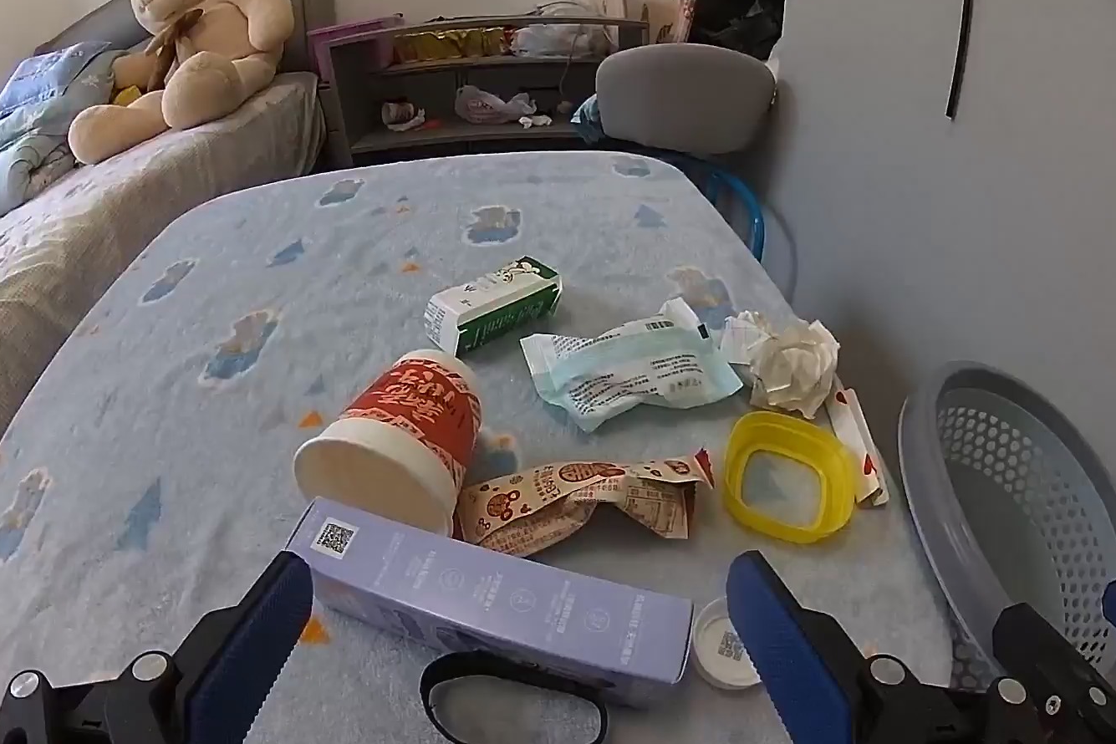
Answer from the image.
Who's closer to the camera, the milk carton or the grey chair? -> It's the milk carton.
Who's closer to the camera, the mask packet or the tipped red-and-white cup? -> It's the tipped red-and-white cup.
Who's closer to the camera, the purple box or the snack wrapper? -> It's the purple box.
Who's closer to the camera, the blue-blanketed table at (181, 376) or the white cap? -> It's the white cap.
